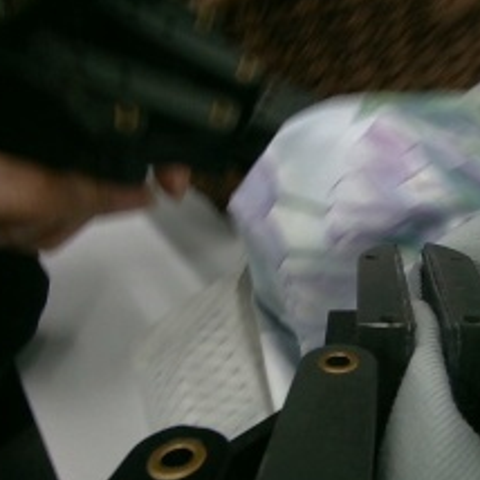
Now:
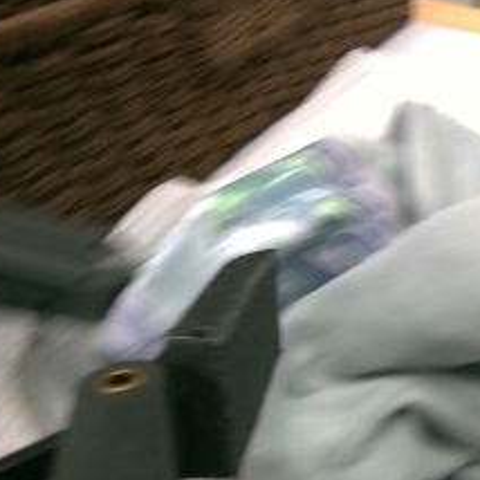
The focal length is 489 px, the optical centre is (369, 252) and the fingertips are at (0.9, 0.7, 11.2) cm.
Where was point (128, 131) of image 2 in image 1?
[350, 80]
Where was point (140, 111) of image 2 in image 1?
[363, 60]
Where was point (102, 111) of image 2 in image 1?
[333, 59]
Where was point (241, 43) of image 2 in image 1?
[461, 0]
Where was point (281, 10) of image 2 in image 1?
out of view
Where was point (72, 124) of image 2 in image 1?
[307, 69]
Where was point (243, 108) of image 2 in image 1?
[451, 67]
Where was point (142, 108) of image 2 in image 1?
[365, 58]
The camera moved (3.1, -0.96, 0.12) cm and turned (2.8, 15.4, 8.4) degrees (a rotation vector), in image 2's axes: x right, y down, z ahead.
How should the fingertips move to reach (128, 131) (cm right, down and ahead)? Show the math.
In image 1: (350, 80)
Lens distortion: small
Without the rotation = (350, 80) rotated by (-2.8, -15.4, -8.4) degrees = (191, 113)
Shift in x = 191 - 128 = 63 px
Pixels from centre = 191 - 369 = -178 px
Depth = (focal length * move right - pixels from centre * move ahead) / shift = (489 * 3.1 - (-178) * 0.12) / 63 = (1515.9 - (-21.36)) / 63 = 1537.26 / 63 = 24.4 cm
Right of the camera = (x - centre x) * depth / focal length = (128 - 369) * 24.4 / 489 = -12.0 cm
Down from the camera = (y - centre y) * depth / focal length = (131 - 252) * 24.4 / 489 = -6.0 cm
From the fingertips = (right, down, depth) - fingertips = (-12.0, -6.0, 24.4) - (0.9, 0.7, 11.2) = (-12.9, -6.7, 13.2) cm
Is that point where the fingertips would close? no
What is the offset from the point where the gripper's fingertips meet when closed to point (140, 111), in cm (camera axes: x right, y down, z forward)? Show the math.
In image 1: (363, 60)
Lens distortion: small
Without the rotation = (363, 60) rotated by (-2.8, -15.4, -8.4) degrees = (202, 92)
Shift in x = 202 - 140 = 62 px
Pixels from centre = 202 - 369 = -167 px
Depth = (focal length * move right - pixels from centre * move ahead) / shift = (489 * 3.1 - (-167) * 0.12) / 62 = (1515.9 - (-20.04)) / 62 = 1535.94 / 62 = 24.8 cm
Right of the camera ~ -11.7 cm
Down from the camera ~ -7.3 cm
From the fingertips = (right, down, depth) - fingertips = (-11.7, -7.3, 24.8) - (0.9, 0.7, 11.2) = (-12.6, -8.0, 13.6) cm
Is that point where the fingertips would close? no
